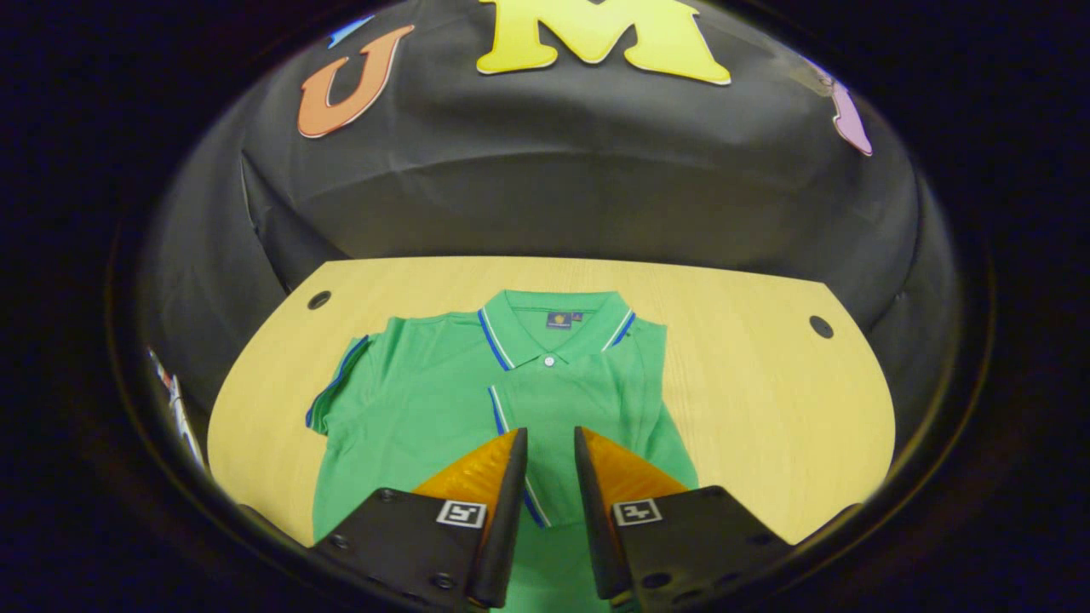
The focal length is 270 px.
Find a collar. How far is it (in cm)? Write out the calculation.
Pixel: (607, 320)
Opposite edges: (484, 332), (634, 315)
Apparent span = sqrt((634 - 484)^2 + (332 - 315)^2) = 151 px
Real span ≈ 17.8 cm
Distance from the camera = focal length * real span / apparent span = 270 * 17.8 / 151 = 31.8 cm
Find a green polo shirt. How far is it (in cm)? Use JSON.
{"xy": [542, 364], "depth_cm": 26.8}
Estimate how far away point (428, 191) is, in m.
0.365
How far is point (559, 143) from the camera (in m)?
0.300
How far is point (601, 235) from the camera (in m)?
0.407
